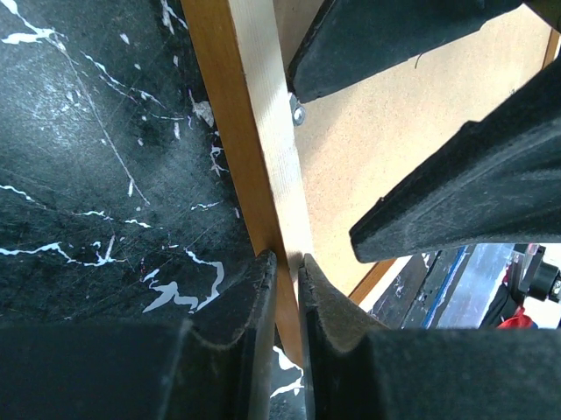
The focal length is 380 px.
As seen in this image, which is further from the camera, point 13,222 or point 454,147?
point 13,222

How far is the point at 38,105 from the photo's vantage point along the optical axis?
84 mm

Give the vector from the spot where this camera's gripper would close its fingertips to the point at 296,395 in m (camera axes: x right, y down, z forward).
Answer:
(0.008, 0.096, 0.084)

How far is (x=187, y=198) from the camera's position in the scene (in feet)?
0.404

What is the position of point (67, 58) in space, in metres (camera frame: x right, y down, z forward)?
(-0.048, -0.034, 0.086)

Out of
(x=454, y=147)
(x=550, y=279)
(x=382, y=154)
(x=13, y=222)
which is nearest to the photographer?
(x=454, y=147)

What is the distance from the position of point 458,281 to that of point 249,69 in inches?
18.74

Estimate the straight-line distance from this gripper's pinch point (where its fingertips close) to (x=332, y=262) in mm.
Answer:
46

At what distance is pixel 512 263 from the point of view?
2.995ft

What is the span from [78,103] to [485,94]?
28.8cm

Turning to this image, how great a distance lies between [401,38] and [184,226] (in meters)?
0.091

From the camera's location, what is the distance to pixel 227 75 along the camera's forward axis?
0.104 m

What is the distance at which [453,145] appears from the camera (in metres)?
0.066

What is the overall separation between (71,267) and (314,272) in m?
0.068

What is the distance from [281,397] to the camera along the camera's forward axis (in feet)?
0.720

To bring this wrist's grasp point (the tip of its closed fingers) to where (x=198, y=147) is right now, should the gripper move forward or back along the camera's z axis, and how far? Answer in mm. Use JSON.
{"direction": "back", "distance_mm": 29}

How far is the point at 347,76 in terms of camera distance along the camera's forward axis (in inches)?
4.92

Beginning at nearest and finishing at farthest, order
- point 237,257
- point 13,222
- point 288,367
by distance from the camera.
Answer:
1. point 13,222
2. point 237,257
3. point 288,367

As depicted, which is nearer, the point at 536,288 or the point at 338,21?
the point at 338,21

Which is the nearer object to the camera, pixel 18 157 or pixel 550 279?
pixel 18 157

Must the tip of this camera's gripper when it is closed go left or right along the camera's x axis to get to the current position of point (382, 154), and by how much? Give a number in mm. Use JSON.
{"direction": "right", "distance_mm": 50}

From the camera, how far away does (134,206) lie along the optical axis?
0.110m

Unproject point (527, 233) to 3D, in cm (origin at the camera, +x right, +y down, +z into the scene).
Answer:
(5.6, 0.5, 8.3)

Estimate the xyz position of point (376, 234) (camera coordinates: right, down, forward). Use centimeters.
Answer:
(2.1, 0.5, 8.0)

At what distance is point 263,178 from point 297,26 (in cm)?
5.1

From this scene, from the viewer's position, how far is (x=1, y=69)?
78 millimetres

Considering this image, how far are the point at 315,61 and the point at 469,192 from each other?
6.9cm
